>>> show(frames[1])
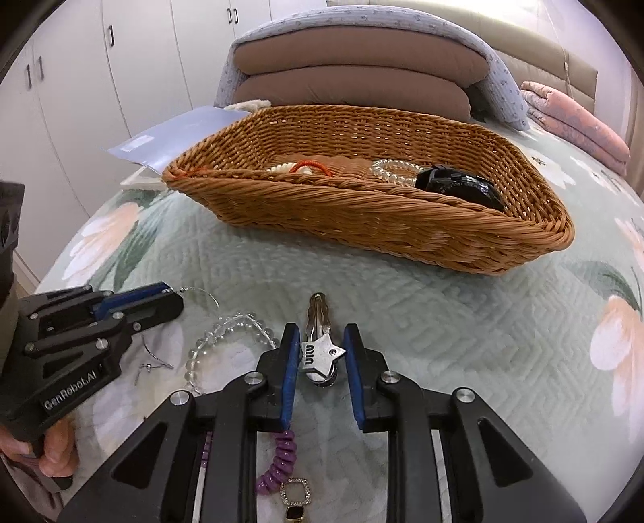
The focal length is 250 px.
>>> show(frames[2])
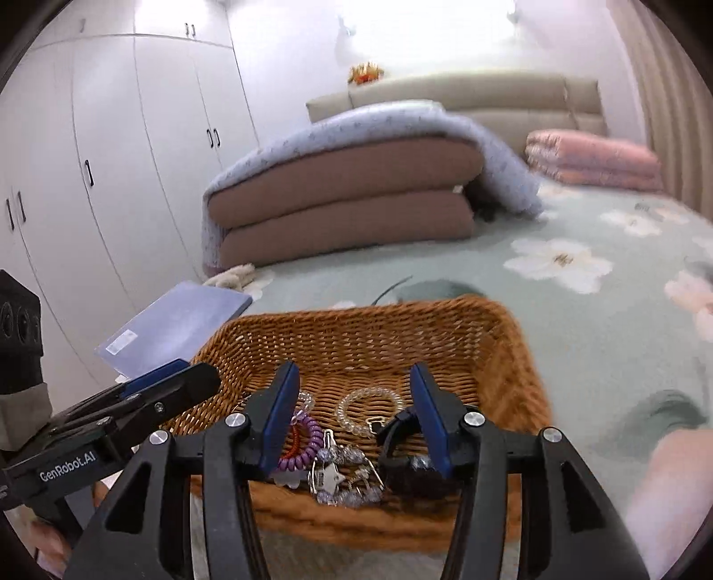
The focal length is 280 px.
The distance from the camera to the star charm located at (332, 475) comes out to 0.152 m.
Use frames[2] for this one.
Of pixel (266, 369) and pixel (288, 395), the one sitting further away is pixel (266, 369).
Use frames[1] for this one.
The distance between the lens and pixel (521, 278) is 0.141 m.
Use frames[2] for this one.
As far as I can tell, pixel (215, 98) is 1.264 m from the camera.
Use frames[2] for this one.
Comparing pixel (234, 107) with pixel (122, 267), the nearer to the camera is pixel (122, 267).
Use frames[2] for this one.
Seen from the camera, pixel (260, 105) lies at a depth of 1.579 m.
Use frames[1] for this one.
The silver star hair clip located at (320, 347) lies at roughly 0.116 m from the camera.
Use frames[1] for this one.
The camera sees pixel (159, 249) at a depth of 0.193 m.
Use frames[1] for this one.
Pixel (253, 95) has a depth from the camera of 0.519 m.
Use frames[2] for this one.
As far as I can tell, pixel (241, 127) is 1.546 m from the camera.
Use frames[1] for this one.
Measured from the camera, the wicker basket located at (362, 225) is 0.143 m away.
